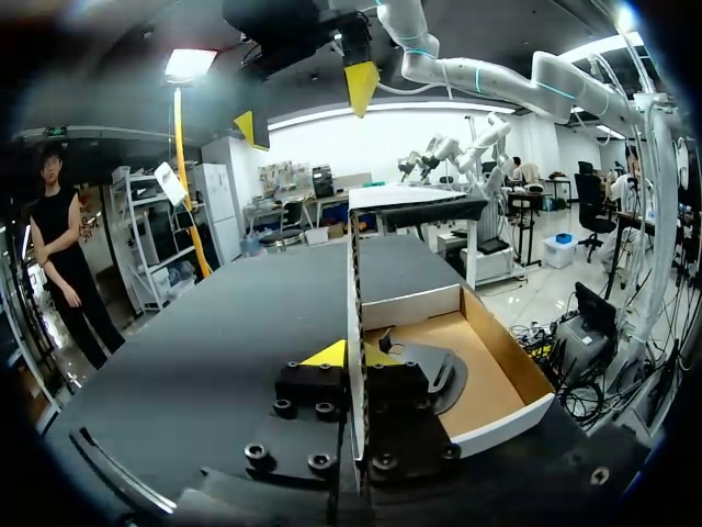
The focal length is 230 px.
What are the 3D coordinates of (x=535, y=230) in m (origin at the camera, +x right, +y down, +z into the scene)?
(3.016, -0.462, 2.933)

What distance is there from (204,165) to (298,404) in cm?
444.9

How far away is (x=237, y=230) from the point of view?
14.098 feet

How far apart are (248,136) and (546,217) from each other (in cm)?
541.3

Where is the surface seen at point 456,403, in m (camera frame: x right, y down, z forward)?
(0.083, 0.116, 0.145)

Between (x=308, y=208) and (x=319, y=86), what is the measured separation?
2623 millimetres

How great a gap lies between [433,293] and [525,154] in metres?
6.779

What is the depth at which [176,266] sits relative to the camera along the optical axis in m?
2.574

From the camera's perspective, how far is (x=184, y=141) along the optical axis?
3502 mm

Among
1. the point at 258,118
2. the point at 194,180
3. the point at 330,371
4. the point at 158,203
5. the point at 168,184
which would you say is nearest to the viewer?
the point at 330,371

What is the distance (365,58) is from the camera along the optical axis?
4.43 inches

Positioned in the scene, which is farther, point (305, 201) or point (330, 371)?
point (305, 201)

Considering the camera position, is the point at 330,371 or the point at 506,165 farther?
the point at 506,165

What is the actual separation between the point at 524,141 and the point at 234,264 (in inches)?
272.05

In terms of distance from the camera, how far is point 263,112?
15.7cm

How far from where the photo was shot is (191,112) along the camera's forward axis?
2.914 meters

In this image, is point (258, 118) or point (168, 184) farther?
point (168, 184)

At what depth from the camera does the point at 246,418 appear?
166 millimetres

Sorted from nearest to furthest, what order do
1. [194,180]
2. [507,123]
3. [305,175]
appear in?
[507,123] < [194,180] < [305,175]

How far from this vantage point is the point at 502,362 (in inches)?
6.52

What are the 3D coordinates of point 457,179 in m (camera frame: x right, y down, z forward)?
(1.982, -1.482, 3.887)

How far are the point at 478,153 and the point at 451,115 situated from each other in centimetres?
429.3

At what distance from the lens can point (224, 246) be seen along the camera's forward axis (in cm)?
373.3
